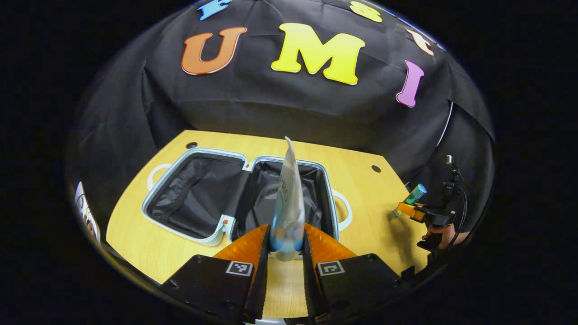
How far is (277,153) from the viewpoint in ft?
1.845

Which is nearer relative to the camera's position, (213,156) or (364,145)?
(213,156)

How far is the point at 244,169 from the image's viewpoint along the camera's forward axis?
1.154 feet

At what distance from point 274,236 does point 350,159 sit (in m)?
0.598

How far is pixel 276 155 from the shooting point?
1.808 feet

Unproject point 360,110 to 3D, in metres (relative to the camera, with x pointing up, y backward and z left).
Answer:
(0.265, -0.524, -0.311)

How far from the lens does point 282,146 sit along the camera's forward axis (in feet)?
1.998

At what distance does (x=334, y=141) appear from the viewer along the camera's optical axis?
0.652m

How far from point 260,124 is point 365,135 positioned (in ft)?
1.622

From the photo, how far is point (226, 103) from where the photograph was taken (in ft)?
1.685

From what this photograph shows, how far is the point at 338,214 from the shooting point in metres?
0.357

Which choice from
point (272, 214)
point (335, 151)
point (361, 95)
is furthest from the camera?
point (335, 151)

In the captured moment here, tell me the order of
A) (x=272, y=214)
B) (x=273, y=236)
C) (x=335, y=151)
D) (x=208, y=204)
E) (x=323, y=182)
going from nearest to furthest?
(x=273, y=236) < (x=208, y=204) < (x=272, y=214) < (x=323, y=182) < (x=335, y=151)

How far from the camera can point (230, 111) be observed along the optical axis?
0.540m

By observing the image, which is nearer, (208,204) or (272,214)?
(208,204)

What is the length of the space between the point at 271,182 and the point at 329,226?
0.690 ft

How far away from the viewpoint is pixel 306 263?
0.233 feet

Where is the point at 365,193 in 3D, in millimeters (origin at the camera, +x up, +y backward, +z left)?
(-119, -450, -278)

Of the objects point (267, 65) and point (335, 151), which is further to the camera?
point (335, 151)

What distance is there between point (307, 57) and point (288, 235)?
0.595 metres

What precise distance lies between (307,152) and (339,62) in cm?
45.7

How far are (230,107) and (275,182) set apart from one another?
410mm

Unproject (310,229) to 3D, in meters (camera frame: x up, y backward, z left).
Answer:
(-0.070, -0.122, -0.021)
